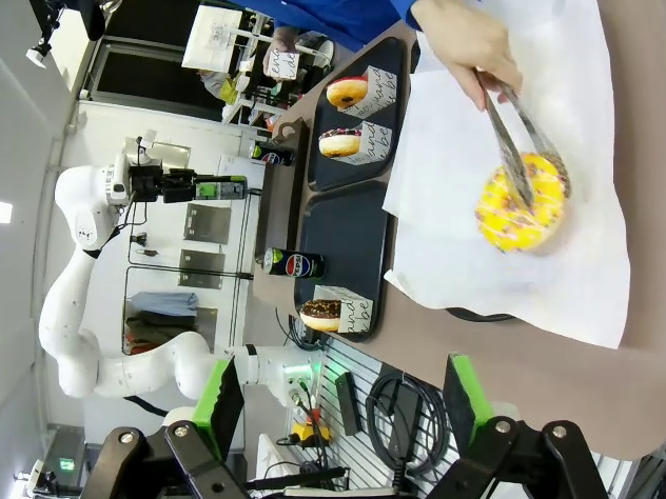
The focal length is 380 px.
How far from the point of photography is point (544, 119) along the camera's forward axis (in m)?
0.322

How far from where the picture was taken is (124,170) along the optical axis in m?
0.648

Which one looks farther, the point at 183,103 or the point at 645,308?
the point at 183,103

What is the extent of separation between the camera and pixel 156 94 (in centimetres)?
386.6

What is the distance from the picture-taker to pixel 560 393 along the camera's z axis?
29.1cm

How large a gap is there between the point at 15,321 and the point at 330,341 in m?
3.489

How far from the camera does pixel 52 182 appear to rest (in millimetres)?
3232

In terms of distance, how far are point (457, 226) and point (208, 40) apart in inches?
113.09

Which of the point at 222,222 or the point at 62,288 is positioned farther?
the point at 222,222

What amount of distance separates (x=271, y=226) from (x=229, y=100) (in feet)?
9.307

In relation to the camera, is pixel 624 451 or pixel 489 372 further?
pixel 489 372

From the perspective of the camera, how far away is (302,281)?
2.732 feet

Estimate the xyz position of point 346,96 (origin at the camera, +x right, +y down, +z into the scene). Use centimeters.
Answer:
(2.1, -24.9, 58.6)

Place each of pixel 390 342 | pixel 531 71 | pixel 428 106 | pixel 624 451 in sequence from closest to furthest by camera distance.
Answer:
pixel 624 451 < pixel 531 71 < pixel 428 106 < pixel 390 342

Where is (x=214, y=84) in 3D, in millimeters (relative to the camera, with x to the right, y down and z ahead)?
(-1182, -1654, 3459)

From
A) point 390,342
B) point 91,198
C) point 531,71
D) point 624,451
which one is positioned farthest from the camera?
point 91,198

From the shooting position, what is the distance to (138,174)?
67.5 centimetres

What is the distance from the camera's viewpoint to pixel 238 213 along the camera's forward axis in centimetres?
431.1

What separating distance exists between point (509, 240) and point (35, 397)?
182.10 inches

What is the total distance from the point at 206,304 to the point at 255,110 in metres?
2.193

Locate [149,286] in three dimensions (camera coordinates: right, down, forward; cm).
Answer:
(-202.0, 40.3, 385.6)

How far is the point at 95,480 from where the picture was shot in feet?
0.218

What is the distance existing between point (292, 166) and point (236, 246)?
3.472 m
